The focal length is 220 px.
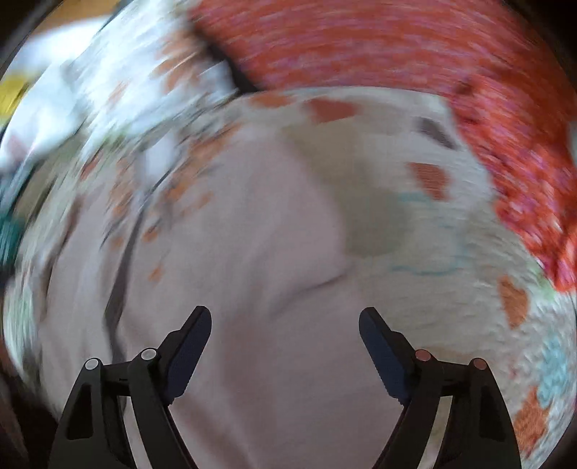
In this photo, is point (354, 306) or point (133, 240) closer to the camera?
point (354, 306)

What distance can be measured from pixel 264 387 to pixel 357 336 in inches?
3.06

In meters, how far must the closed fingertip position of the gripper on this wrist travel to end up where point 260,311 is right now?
0.040

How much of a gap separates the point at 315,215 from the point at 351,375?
0.143 m

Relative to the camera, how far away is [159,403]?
45mm

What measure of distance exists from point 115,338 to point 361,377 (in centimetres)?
22.0

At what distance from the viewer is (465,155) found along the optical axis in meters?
0.224

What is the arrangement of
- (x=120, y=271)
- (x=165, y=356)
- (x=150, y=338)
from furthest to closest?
(x=120, y=271)
(x=150, y=338)
(x=165, y=356)

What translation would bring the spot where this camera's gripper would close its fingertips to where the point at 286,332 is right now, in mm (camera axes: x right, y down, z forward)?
(0, 26, 27)

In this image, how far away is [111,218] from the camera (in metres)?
0.239

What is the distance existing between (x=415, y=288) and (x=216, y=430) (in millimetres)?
195

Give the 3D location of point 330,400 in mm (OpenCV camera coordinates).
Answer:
(32, 107, 127)

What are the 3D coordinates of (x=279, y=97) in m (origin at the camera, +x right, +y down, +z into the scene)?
(-0.011, -0.270, 0.334)

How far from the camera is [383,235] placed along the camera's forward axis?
7.50 inches

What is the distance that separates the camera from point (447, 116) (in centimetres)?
28.3

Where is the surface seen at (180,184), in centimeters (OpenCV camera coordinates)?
(-12.4, -7.5, 23.4)

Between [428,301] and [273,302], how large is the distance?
0.428ft

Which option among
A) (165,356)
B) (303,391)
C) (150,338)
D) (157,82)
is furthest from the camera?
(157,82)

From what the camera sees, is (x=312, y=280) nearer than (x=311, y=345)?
No

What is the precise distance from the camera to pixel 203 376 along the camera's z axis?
14.0 centimetres

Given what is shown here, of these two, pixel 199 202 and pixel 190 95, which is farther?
pixel 190 95

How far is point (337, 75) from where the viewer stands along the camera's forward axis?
336 millimetres

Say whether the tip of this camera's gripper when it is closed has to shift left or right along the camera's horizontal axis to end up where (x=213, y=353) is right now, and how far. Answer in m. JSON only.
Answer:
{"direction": "left", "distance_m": 0.055}

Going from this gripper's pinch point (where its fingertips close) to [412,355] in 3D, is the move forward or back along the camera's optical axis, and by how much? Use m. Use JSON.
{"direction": "back", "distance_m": 0.062}

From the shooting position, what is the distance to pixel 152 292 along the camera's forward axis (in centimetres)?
17.7

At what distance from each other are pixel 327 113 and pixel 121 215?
1.066 ft

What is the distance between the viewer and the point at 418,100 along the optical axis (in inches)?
12.05
